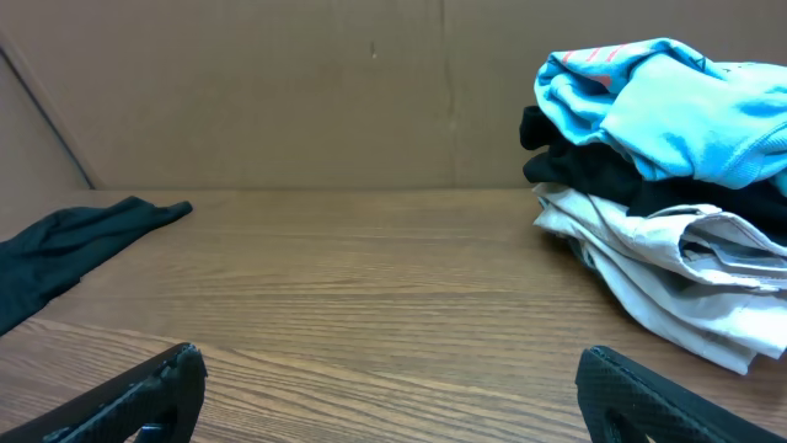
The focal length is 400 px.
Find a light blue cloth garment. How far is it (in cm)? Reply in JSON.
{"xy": [686, 112], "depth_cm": 27.7}
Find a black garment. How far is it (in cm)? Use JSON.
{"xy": [75, 239], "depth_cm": 64.3}
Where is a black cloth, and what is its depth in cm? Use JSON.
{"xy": [585, 166], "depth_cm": 36.4}
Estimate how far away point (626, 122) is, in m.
0.306
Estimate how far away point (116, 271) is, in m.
0.548
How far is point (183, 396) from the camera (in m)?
0.086
